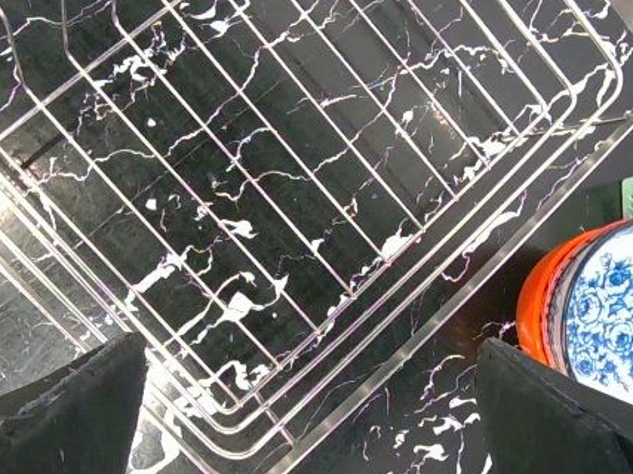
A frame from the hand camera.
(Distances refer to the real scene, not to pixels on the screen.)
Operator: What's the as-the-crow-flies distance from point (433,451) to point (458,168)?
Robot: 187 mm.
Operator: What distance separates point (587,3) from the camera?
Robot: 424 mm.
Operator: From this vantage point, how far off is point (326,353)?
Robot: 361 mm.
